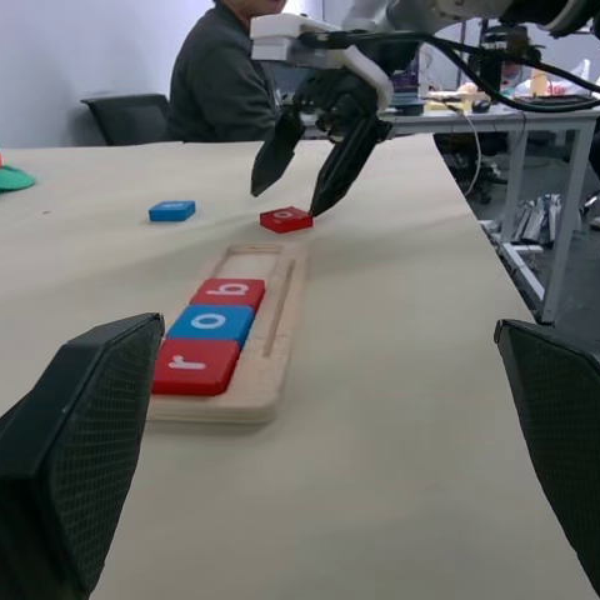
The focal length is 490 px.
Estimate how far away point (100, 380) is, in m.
0.069
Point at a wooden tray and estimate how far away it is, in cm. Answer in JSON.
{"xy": [251, 396], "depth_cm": 16.6}
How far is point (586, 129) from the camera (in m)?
1.293
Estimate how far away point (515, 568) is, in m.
0.102
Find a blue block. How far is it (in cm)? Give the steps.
Location: (201, 321)
Endpoints: (177, 318), (250, 327)
Size in pixels = sqrt((250 - 177)**2 + (327 - 318)**2) = 74 px
Real size ~ 3.2 cm
Distance = focal length * real size / size in pixels = 490 * 3.2 / 74 = 21.2 cm
